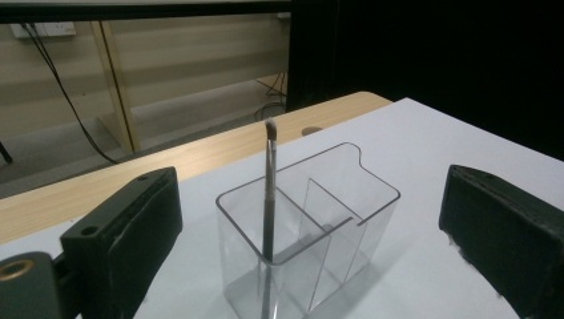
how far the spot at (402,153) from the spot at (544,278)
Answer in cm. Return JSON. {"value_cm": 39}
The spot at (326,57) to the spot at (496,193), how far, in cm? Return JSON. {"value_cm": 144}
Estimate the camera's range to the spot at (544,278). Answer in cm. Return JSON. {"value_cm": 6}
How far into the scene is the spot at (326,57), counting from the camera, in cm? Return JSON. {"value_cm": 141}
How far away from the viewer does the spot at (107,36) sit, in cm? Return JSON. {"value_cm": 112}
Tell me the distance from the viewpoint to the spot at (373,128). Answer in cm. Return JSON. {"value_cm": 48}
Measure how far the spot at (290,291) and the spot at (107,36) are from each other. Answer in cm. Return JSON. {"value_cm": 130}
